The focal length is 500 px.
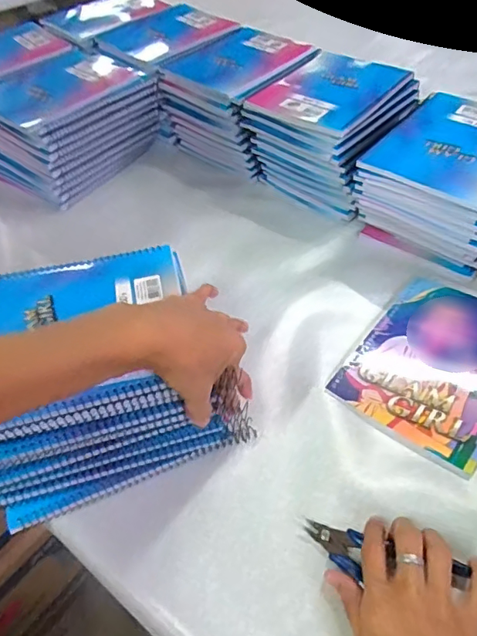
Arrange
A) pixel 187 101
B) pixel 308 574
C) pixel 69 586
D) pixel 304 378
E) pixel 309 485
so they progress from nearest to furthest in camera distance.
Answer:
pixel 308 574
pixel 309 485
pixel 304 378
pixel 187 101
pixel 69 586

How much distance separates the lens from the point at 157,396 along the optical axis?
1.297ft

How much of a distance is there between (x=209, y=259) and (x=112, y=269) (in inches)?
7.77

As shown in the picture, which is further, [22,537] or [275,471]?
[22,537]

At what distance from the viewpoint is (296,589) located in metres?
0.375

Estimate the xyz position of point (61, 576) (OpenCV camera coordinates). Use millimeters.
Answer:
(-331, 483, 934)

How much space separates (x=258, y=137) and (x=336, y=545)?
1.752 feet

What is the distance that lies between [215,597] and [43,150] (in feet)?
1.901

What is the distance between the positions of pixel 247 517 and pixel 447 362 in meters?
0.249

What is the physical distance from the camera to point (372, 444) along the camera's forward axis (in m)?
0.449

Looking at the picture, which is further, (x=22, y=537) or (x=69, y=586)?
(x=69, y=586)

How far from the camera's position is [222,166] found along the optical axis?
779 mm

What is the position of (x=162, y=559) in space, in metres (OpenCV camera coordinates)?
(-0.060, 0.190, 0.394)

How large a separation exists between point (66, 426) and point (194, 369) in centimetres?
11.9

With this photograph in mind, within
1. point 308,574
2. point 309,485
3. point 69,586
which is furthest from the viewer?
point 69,586

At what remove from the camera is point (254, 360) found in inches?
20.71

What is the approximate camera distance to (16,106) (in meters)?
0.736

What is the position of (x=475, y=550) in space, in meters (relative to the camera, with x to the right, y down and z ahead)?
(0.183, 0.180, 0.386)

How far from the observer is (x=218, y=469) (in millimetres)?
442

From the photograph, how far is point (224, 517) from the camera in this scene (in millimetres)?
415

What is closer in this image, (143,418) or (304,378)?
(143,418)

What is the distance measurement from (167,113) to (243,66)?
140 millimetres

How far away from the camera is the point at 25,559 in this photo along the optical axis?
0.831m
